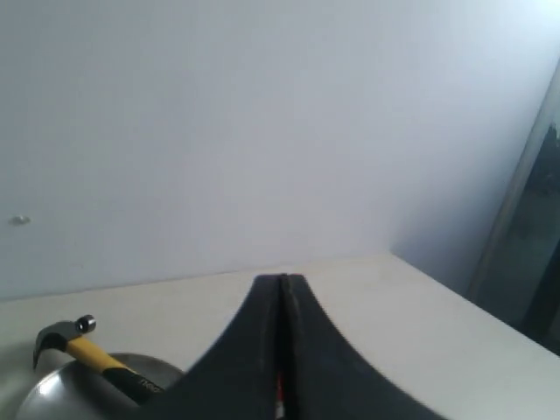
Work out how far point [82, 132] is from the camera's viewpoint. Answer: 0.552 meters
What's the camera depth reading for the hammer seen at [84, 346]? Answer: 0.502 meters
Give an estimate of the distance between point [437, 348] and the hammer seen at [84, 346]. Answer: 0.490 meters
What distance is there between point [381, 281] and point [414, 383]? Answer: 0.267 meters
